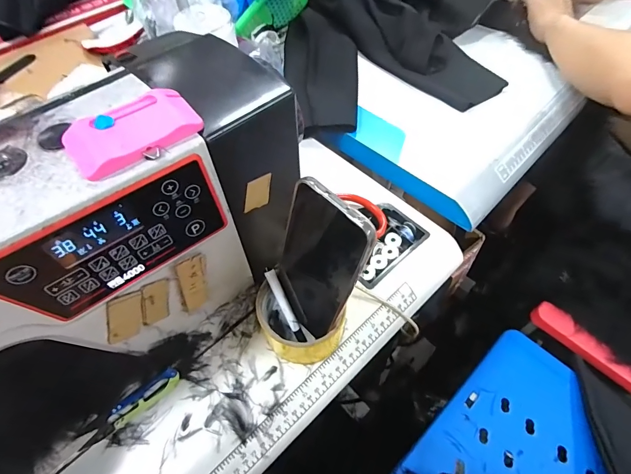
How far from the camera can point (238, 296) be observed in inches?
15.88

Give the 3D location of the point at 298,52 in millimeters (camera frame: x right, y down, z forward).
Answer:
(-30, -329, 632)

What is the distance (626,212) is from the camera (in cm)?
65.8

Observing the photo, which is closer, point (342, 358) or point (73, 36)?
point (342, 358)

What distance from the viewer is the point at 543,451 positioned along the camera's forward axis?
0.56 meters

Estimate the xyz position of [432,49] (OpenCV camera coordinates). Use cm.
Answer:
(20.1, -32.1, 60.8)

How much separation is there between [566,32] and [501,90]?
12.8 cm

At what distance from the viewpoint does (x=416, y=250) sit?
1.442 ft

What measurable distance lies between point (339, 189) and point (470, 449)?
0.47 metres

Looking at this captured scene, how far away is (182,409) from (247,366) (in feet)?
0.23

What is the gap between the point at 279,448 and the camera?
0.34m

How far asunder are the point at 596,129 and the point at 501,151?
0.30 metres

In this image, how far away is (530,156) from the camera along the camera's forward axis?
1.740 feet

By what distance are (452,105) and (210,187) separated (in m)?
0.47

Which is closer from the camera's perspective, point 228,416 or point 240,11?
point 228,416

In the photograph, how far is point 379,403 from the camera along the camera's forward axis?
1.00m

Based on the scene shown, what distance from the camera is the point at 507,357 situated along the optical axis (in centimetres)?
63.3

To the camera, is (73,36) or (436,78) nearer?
(436,78)

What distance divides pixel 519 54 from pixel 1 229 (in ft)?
2.60

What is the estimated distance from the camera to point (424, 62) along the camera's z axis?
1.981 feet

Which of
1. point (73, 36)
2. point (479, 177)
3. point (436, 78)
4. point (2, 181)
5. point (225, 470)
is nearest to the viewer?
point (2, 181)

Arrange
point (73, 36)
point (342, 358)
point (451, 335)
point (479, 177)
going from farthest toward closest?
point (451, 335)
point (73, 36)
point (479, 177)
point (342, 358)

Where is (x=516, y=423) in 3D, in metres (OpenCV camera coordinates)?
(0.333, 0.309, 0.589)
